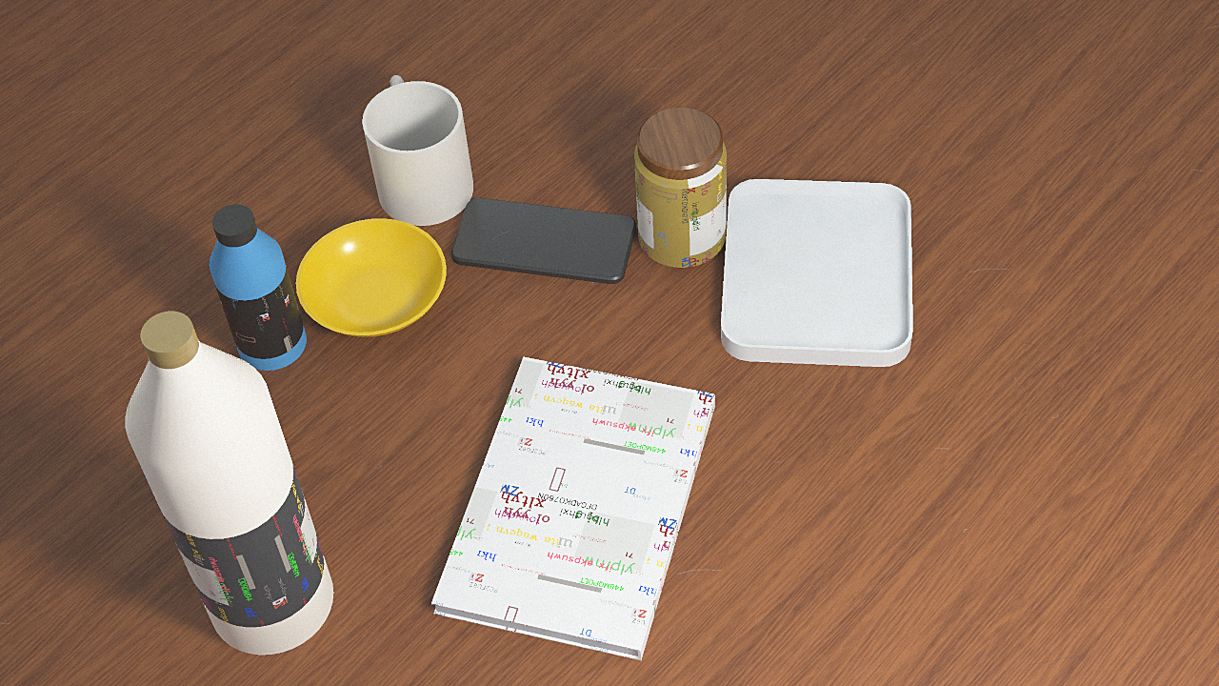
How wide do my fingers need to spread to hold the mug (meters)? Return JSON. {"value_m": 0.08}
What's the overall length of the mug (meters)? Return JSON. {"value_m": 0.12}
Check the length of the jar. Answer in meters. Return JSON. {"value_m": 0.13}
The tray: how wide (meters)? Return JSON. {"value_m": 0.15}
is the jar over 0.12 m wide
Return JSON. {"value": false}
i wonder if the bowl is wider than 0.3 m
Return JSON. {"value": false}
